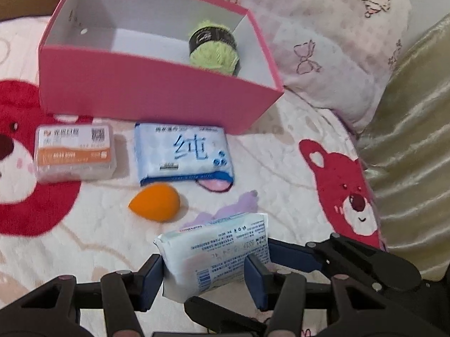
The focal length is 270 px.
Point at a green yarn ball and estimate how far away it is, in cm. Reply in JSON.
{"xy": [214, 47], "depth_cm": 33.8}
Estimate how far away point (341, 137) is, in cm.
50.7
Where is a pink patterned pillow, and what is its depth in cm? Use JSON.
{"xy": [334, 51], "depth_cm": 41.5}
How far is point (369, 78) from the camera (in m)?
0.45
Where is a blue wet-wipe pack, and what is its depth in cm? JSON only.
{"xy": [184, 154], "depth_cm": 31.0}
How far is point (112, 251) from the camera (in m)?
0.25
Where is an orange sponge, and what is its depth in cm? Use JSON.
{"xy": [155, 203], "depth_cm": 26.2}
